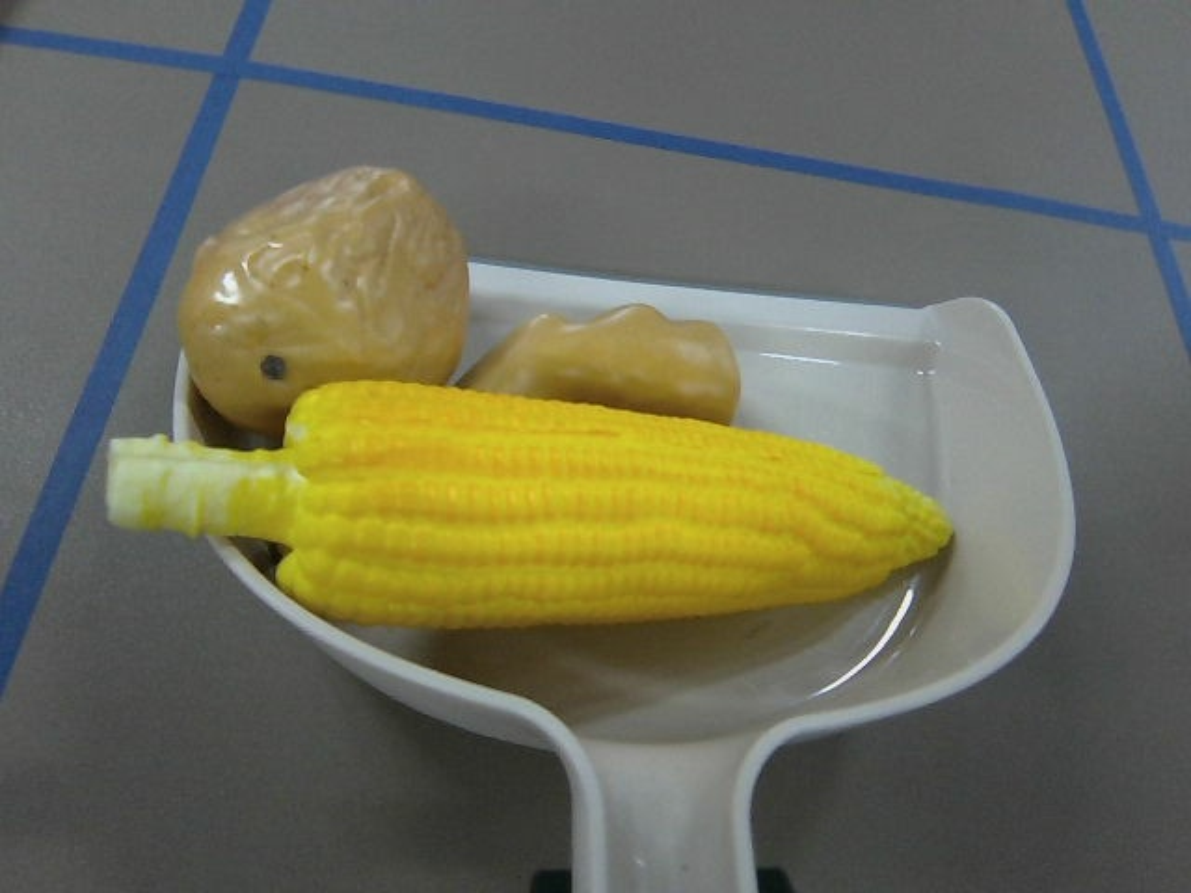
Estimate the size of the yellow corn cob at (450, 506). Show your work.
Physical size ≈ 20.8 cm
Endpoints: (109, 489), (949, 531)
Size in the image = √((949 − 109)² + (531 − 489)²) = 841 px
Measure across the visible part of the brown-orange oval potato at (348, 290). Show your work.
Physical size ≈ 6.9 cm
Endpoints: (183, 342), (465, 254)
Size in the image = √((465 − 183)² + (342 − 254)²) = 295 px
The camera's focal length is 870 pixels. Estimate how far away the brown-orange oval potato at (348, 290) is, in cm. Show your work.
Depth = focal length × physical size ÷ size in the image = 870 × 6.9 ÷ 295 = 20.3 cm
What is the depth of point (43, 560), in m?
0.237
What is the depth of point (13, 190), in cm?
29.3
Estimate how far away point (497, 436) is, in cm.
18.6
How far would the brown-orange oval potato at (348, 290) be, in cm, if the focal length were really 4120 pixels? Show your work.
Depth = focal length × physical size ÷ size in the image = 4120 × 6.9 ÷ 295 = 96.4 cm
